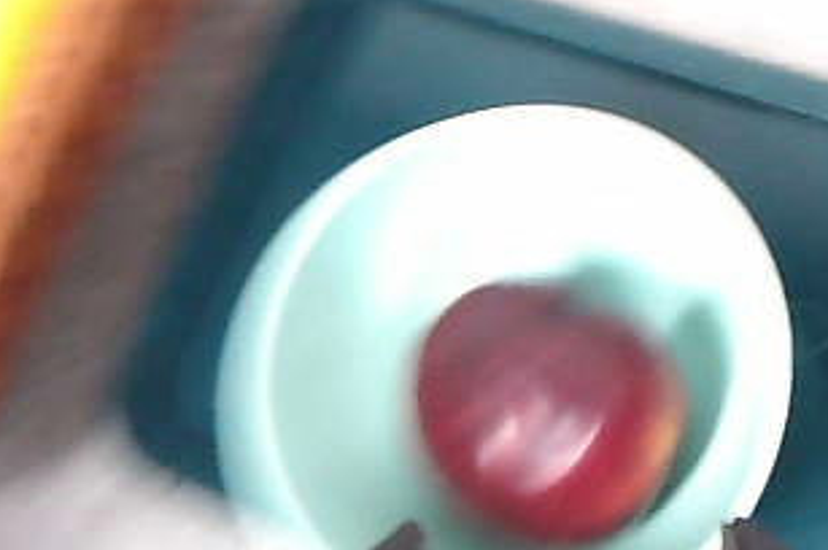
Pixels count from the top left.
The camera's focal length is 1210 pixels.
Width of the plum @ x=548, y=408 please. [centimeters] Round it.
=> 6 cm
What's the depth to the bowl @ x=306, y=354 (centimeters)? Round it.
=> 28 cm
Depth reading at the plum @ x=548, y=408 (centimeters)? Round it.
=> 25 cm
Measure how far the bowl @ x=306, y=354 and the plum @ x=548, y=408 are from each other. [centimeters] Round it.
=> 7 cm
